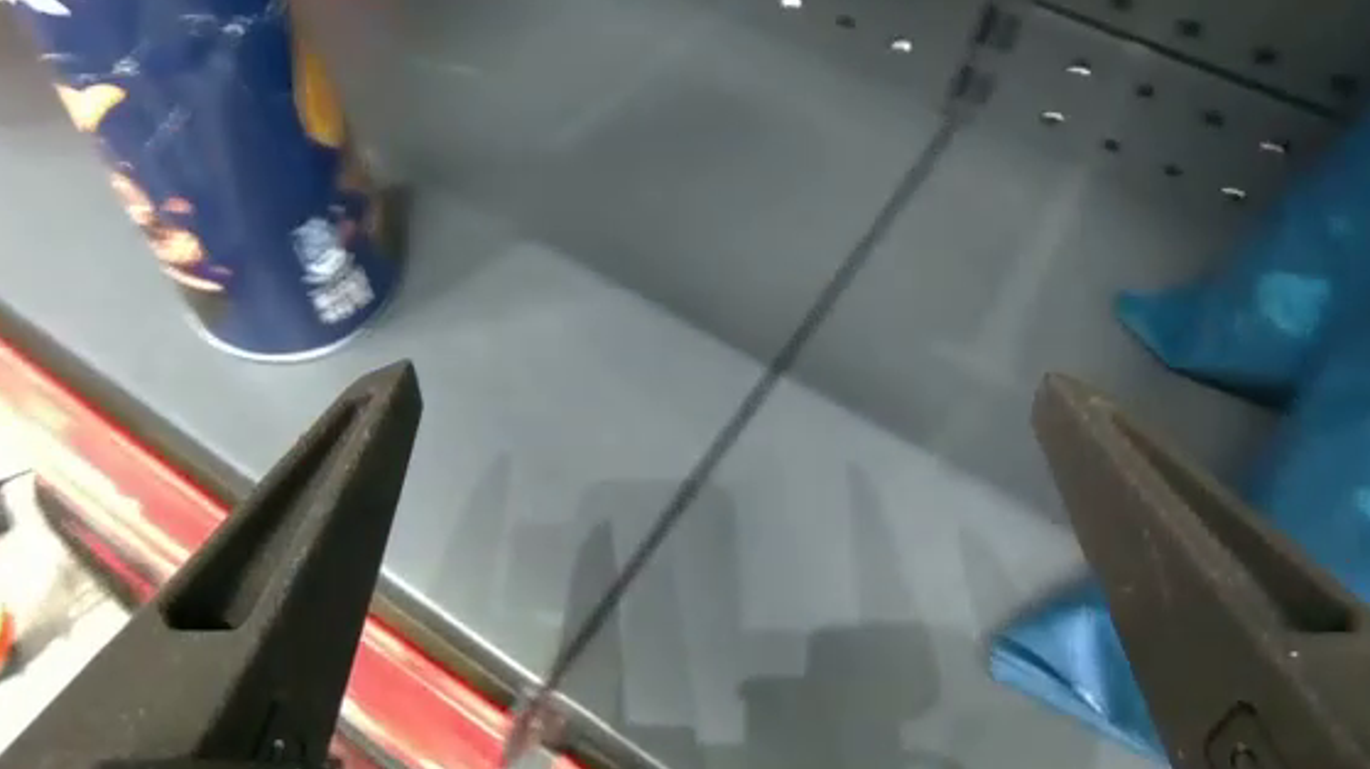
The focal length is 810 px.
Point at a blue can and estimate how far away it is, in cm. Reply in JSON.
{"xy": [197, 89], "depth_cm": 17.9}
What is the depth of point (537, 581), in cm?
23.4
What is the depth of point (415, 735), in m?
0.23
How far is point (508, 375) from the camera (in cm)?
27.3
